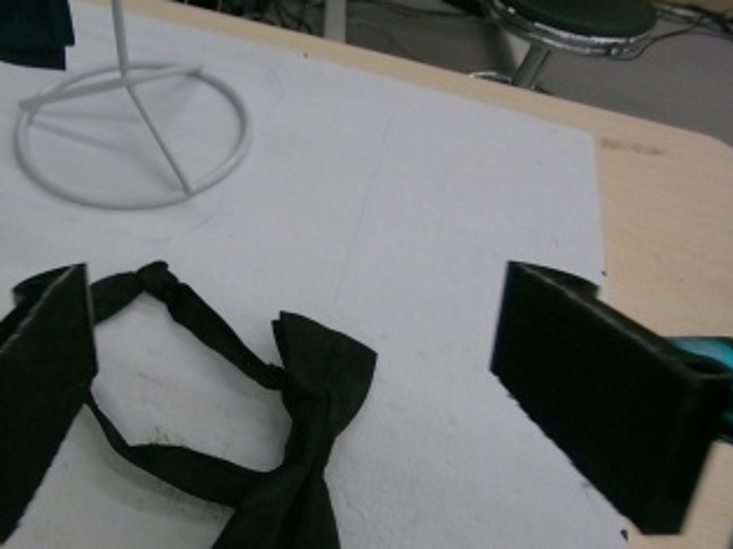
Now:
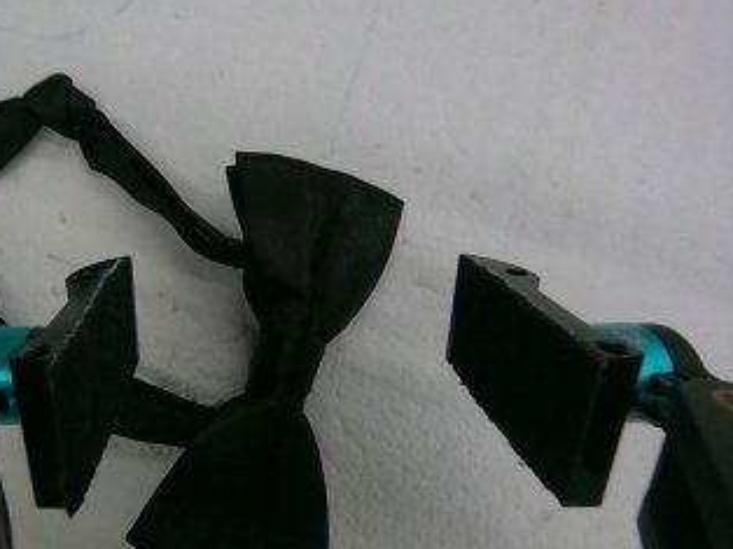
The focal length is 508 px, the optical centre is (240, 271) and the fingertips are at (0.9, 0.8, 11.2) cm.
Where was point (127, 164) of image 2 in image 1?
[203, 316]
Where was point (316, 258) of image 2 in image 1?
[327, 377]
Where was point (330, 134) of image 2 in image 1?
[328, 311]
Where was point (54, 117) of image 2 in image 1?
[155, 286]
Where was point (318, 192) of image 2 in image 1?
[327, 340]
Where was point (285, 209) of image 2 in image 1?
[310, 345]
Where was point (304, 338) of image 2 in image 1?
[324, 425]
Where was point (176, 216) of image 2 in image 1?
[235, 349]
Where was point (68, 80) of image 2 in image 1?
[166, 265]
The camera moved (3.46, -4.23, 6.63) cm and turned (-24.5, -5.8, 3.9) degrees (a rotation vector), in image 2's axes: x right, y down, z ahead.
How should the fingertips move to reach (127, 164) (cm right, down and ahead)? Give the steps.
Same point in image 1: (203, 316)
Lens distortion: small
Corrected for the turn = (203, 316) rotated by (24.5, 5.8, -3.9) degrees = (250, 93)
Shift in x = 250 − 127 = 123 px
Pixels from centre = 250 − 240 = 10 px
Depth = (focal length × move right − pixels from centre × move ahead) / shift = (508 × 3.46 − 10 × 6.63) / 123 = (1757.68 − 66.3) / 123 = 1691.38 / 123 = 13.8 cm
Right of the camera = (x − centre x) × depth / focal length = (127 − 240) × 13.8 / 508 = -3.1 cm
Down from the camera = (y − centre y) × depth / focal length = (164 − 271) × 13.8 / 508 = -2.9 cm
From the fingertips = (right, down, depth) − fingertips = (-3.1, -2.9, 13.8) − (0.9, 0.8, 11.2) = (-4.0, -3.7, 2.6) cm
Between the fingers? no
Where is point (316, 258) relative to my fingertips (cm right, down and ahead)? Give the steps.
Same point in image 1: (327, 377)
Lens distortion: small
Corrected for the turn = (327, 377) rotated by (24.5, 5.8, -3.9) degrees = (382, 148)
Shift in y = 148 − 258 = -110 px
Pixels from centre = 148 − 271 = -123 px
Depth = (focal length × move down − pixels from centre × move ahead) / shift = (508 × (-4.23) − (-123) × 6.63) / (-110) = (-2148.84 − (-815.49)) / (-110) = -1333.35 / (-110) = 12.1 cm
Right of the camera = (x − centre x) × depth / focal length = (316 − 240) × 12.1 / 508 = 1.8 cm
Down from the camera = (y − centre y) × depth / focal length = (258 − 271) × 12.1 / 508 = -0.3 cm
From the fingertips = (right, down, depth) − fingertips = (1.8, -0.3, 12.1) − (0.9, 0.8, 11.2) = (0.9, -1.1, 0.9) cm
Between the fingers? maybe
